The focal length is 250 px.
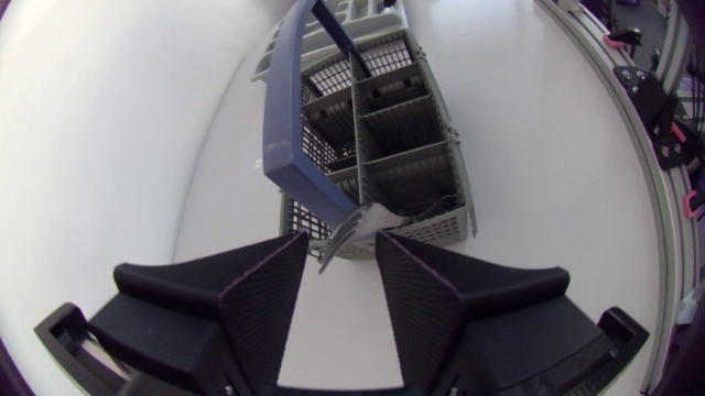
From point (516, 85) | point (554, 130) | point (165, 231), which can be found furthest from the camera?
point (165, 231)

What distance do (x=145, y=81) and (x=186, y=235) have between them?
1.359 feet

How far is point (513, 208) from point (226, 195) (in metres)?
0.481

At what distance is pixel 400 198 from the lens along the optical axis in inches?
9.59

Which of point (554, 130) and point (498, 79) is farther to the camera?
point (498, 79)

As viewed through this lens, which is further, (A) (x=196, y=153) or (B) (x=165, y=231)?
(A) (x=196, y=153)

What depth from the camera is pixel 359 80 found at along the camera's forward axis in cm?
26.2

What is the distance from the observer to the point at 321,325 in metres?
0.268

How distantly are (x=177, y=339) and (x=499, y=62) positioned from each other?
17.05 inches

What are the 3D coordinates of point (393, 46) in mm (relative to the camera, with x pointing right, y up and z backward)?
(62, 159, -265)

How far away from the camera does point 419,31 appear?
403 mm

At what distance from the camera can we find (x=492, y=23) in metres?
0.330

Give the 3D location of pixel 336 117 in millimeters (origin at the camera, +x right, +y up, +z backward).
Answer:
(-6, 70, -275)

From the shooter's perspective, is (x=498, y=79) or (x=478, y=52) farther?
(x=478, y=52)

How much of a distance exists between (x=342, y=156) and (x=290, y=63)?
0.190 meters

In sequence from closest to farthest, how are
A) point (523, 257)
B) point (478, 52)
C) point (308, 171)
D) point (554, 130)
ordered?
point (308, 171) → point (523, 257) → point (554, 130) → point (478, 52)

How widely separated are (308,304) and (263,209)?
175mm

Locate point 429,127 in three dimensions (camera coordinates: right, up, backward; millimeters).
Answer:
(84, 51, -229)

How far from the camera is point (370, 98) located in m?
0.260

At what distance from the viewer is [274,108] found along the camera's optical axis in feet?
0.361

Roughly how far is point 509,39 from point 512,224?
12.41 inches

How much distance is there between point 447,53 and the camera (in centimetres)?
34.9

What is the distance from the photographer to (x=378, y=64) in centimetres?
29.9
